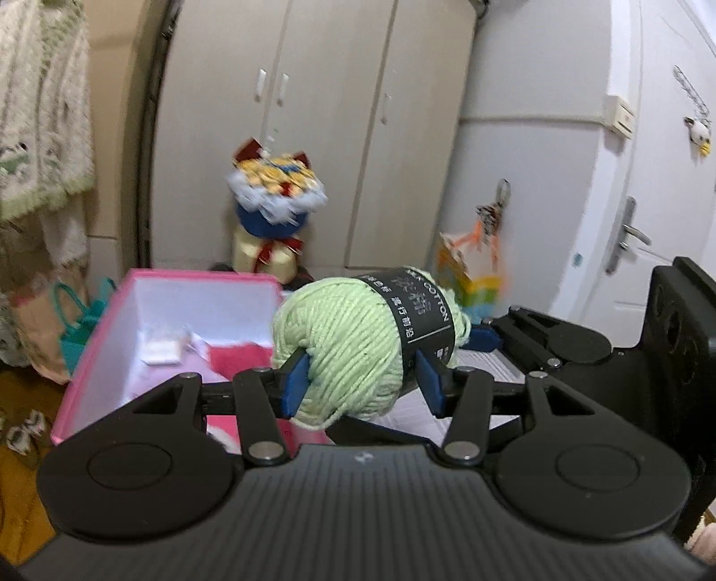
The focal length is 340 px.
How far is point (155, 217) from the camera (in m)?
0.923
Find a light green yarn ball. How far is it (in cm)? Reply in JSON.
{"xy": [341, 321], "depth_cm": 14.8}
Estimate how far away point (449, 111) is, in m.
1.131
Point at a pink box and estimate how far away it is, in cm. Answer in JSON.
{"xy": [224, 307], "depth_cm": 42.7}
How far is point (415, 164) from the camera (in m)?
1.178
